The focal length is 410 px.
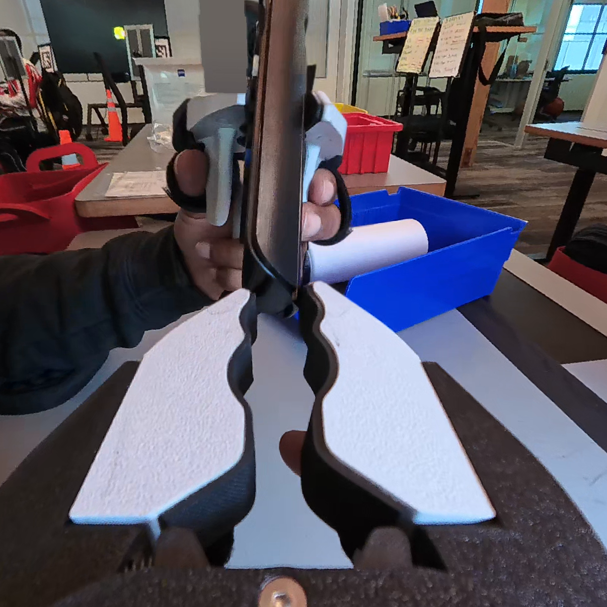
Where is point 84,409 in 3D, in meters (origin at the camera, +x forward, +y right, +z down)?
(0.079, -0.045, 0.022)

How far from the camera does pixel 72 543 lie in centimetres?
5.6

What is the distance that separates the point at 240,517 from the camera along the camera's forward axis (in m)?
0.074

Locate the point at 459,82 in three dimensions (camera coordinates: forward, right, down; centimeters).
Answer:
(325.8, 116.6, -167.5)

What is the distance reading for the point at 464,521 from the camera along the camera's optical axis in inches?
2.45

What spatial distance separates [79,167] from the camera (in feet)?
3.570

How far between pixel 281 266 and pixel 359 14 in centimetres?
582.7

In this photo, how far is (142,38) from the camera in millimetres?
2594

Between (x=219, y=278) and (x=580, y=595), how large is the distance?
22.9cm

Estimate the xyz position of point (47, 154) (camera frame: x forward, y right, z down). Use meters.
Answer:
(1.078, -0.702, -0.397)

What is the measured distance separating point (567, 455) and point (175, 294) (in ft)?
1.109

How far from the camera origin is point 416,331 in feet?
1.595

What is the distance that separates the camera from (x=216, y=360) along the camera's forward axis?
9.3 cm

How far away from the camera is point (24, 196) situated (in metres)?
1.065

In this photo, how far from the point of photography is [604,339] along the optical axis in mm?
483
